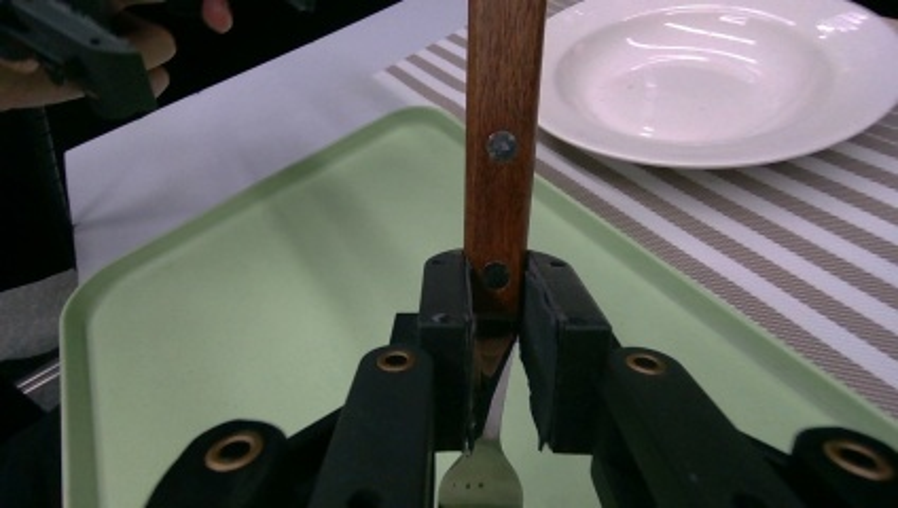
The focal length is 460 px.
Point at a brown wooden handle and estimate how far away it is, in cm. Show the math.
Location: (507, 22)
Endpoints: (467, 156), (535, 157)
Span in the image = sqrt((535 - 467)^2 + (157 - 156)^2) = 68 px
Real span: about 1.2 cm
Depth = focal length * real span / span in the image = 460 * 1.2 / 68 = 8.1 cm
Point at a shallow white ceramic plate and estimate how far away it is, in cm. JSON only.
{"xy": [727, 83], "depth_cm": 29.6}
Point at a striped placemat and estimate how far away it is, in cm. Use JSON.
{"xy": [778, 231], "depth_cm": 22.5}
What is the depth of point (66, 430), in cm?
21.3
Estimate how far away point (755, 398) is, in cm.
17.5
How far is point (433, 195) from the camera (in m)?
0.288
